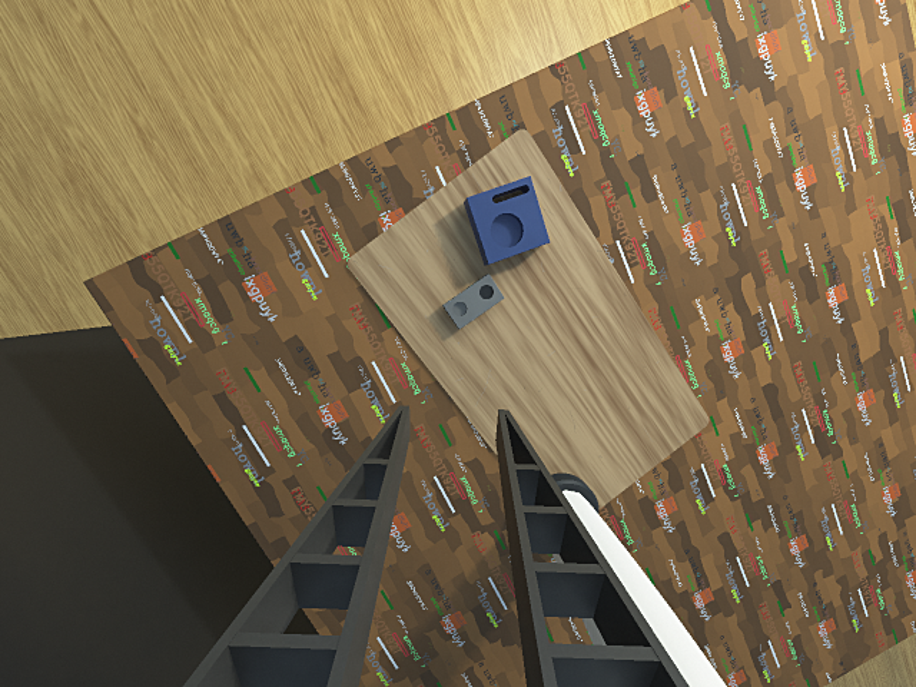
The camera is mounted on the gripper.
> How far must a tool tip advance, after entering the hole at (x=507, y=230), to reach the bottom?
0.8 centimeters
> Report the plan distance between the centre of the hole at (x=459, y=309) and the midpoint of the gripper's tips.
4.7 centimeters
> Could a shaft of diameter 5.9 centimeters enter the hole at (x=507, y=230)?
no
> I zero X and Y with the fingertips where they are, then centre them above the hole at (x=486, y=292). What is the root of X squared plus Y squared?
8.1 centimeters
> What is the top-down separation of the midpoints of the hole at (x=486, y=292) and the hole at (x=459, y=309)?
3.4 centimeters
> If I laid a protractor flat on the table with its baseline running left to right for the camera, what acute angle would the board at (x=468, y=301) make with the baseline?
34 degrees
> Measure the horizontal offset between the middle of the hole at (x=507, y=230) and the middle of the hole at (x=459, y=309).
9.4 centimeters
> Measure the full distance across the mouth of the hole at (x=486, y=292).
1.6 centimeters
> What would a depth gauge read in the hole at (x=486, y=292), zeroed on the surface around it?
1.1 centimeters
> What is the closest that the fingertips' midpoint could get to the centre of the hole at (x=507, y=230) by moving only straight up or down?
13.9 centimeters
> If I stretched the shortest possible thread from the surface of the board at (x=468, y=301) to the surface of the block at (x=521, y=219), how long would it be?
0.9 centimeters
